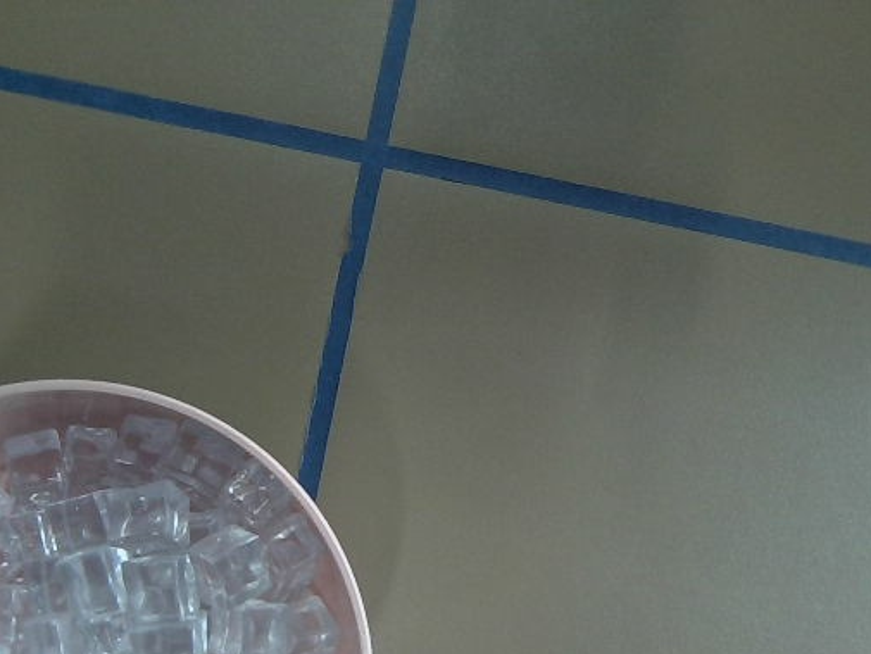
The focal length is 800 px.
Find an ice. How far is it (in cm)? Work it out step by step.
Pixel: (33, 456)
Endpoints: (29, 433), (39, 505)
Span in the image = √((39 − 29)² + (505 − 433)²) = 73 px
Real span ≈ 2.8 cm
Distance from the camera = focal length × real span ÷ span in the image = 800 × 2.8 ÷ 73 = 30.7 cm
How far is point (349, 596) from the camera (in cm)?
26.6
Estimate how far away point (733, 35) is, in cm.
35.7
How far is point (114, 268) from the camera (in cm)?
35.8
